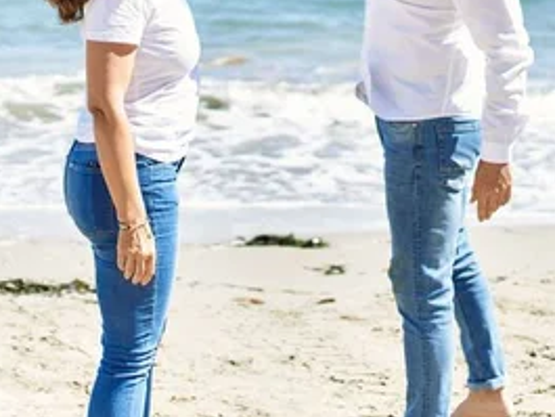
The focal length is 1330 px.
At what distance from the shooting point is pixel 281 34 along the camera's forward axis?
14602 mm

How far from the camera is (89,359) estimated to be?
14.8 ft

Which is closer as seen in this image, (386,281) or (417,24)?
(417,24)

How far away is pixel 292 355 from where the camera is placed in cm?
459

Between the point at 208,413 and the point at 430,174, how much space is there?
1.22 meters

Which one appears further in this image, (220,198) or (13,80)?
(13,80)

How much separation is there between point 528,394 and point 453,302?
2.18 feet

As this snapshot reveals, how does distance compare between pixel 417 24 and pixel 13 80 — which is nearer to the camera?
pixel 417 24

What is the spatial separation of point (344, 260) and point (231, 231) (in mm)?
777

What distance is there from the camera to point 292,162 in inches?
317

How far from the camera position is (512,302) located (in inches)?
203

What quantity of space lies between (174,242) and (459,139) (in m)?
0.76

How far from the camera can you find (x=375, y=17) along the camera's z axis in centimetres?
327

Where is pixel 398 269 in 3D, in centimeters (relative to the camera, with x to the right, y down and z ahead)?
(31, 15, 340)

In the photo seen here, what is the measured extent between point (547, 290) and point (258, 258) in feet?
4.35

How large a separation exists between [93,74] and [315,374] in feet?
6.31

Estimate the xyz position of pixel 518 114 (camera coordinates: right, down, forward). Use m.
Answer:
(0.57, -0.22, 3.12)

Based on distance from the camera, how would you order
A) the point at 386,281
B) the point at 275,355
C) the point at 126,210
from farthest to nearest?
the point at 386,281 → the point at 275,355 → the point at 126,210

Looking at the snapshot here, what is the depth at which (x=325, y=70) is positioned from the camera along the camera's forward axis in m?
12.2

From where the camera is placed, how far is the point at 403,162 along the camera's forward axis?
3.30 metres

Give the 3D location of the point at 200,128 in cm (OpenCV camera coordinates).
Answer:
(-53, -54, 905)

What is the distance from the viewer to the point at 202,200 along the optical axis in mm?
7130

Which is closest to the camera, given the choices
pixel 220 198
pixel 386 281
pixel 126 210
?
pixel 126 210
